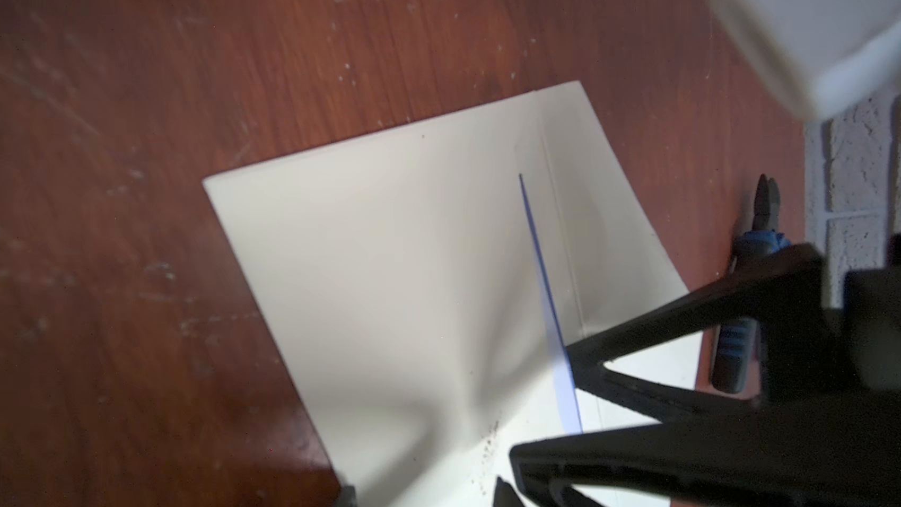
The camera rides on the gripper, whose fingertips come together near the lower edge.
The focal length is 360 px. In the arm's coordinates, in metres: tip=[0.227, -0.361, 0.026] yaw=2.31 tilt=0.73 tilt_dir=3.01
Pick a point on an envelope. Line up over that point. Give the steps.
Envelope: at (378, 231)
Spot straight below the gripper: (399, 482)
Offset right in the image: about -0.007 m
Offset up in the image: about 0.066 m
Image right, in the arm's axes = (cos(yaw), sin(yaw)) = (cos(2.31), sin(2.31)) = (-0.674, 0.739)
Image up, in the arm's axes = (-sin(yaw), cos(yaw)) = (-0.739, -0.674)
Move = offset right * image right + offset up * image up = -0.007 * (-0.674, 0.739) + 0.066 * (-0.739, -0.674) = (-0.044, -0.050) m
Goal = tip + move = (0.227, -0.361) + (-0.044, -0.050) = (0.183, -0.411) m
Distance to move = sqrt((-0.044)^2 + (-0.050)^2) = 0.067 m
Already lined up (within 0.02 m)? 0.067 >= 0.02, so no
